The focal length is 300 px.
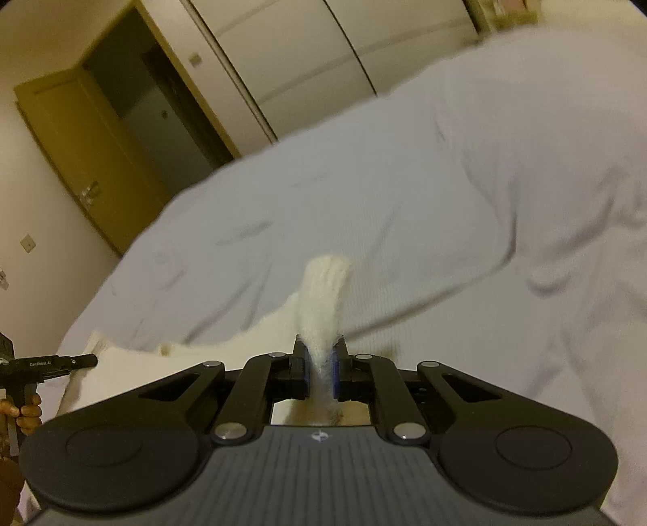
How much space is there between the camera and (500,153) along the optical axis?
0.235 metres

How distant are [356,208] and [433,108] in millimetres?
233

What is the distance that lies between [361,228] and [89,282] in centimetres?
177.4

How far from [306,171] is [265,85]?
1414mm

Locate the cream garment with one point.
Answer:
(323, 299)

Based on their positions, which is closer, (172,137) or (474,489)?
(474,489)

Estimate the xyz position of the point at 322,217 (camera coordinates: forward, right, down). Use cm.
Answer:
(37.4, 0.2, -7.8)

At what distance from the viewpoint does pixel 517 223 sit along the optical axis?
19.7 centimetres

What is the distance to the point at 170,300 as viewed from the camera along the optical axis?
0.437 metres

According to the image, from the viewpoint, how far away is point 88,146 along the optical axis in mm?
1371

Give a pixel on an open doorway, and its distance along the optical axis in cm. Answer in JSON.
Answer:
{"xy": [134, 93], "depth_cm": 210.5}

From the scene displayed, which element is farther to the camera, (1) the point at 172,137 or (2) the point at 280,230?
(1) the point at 172,137

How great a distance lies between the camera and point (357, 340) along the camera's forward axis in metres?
0.214

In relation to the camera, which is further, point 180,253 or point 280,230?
point 180,253

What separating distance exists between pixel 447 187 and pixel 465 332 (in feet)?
0.574

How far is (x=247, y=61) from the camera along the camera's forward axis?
141.5 cm

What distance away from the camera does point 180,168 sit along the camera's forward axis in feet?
8.356

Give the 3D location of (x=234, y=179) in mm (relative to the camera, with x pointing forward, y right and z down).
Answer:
(807, -252, -290)

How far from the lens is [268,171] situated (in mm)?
682
